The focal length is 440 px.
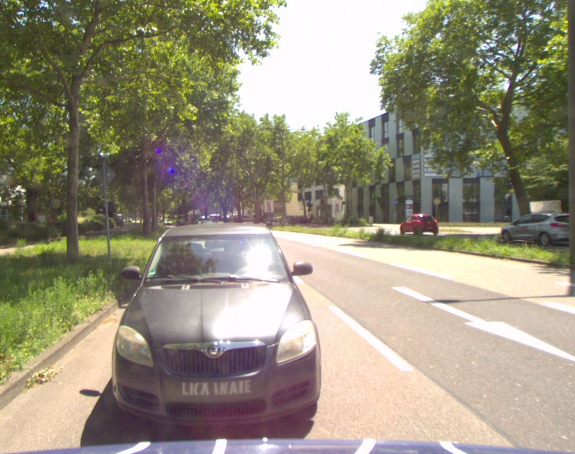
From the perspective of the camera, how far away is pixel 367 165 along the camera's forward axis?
5857 cm

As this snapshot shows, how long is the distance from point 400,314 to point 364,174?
174ft

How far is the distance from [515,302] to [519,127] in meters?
24.3

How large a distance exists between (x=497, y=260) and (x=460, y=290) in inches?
245

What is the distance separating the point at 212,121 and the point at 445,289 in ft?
75.5

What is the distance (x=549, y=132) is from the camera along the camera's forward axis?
97.0 feet

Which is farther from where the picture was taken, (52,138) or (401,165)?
(401,165)

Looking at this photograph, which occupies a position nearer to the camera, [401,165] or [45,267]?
[45,267]

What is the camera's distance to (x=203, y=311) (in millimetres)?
3547

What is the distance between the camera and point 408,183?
6886 cm

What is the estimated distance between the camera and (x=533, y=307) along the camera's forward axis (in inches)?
326

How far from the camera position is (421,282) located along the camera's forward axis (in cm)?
1095

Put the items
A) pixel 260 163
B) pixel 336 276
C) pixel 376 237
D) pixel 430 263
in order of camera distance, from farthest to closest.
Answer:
pixel 260 163 > pixel 376 237 > pixel 430 263 > pixel 336 276

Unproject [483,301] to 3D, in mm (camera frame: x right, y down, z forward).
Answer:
(3517, 1387, 8812)

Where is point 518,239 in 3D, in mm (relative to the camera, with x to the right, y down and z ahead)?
(10576, 562, 22615)

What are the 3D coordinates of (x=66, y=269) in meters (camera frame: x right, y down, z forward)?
(-6.52, 1.23, 11.92)

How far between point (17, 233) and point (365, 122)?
66343 mm

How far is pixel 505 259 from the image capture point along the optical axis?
1506 centimetres

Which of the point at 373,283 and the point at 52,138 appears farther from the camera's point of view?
the point at 52,138

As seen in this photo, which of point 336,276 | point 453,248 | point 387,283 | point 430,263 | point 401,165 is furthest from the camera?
point 401,165

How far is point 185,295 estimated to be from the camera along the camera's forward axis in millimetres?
4054

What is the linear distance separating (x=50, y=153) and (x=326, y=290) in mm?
12471

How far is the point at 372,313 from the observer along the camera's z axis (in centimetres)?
767
